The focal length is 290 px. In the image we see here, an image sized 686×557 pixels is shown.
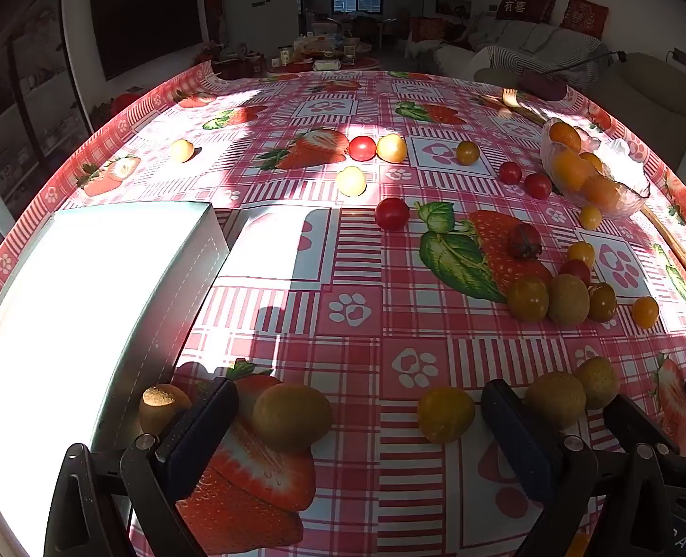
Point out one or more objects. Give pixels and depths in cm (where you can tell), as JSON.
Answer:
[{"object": "strawberry-print tablecloth", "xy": [356, 276], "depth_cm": 14.7}, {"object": "white box", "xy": [95, 295]}, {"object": "yellow tomato", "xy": [446, 413], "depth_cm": 8.8}, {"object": "gold fork", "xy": [510, 99], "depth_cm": 36.5}, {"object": "brown longan", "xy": [292, 416], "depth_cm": 8.8}]

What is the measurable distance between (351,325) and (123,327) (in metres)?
0.099

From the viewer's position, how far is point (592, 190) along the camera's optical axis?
6.52 inches

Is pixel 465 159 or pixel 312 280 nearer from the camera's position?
pixel 312 280

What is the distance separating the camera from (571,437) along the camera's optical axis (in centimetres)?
5.6

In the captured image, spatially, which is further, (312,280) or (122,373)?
(312,280)

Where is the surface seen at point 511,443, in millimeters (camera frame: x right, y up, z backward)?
(54, -53, -72)

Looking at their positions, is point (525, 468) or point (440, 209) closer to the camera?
point (525, 468)

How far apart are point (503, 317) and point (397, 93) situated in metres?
0.377

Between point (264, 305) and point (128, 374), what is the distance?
0.238 ft

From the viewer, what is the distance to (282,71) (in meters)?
1.409

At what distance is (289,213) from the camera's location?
0.596 feet

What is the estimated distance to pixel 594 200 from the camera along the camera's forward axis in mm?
167

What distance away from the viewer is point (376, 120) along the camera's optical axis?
287 mm

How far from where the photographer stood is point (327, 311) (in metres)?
0.135

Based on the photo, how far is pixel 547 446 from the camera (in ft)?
0.183

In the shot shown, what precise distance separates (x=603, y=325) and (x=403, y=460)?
0.140 meters

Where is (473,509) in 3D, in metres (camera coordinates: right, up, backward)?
(0.048, -0.085, -0.075)
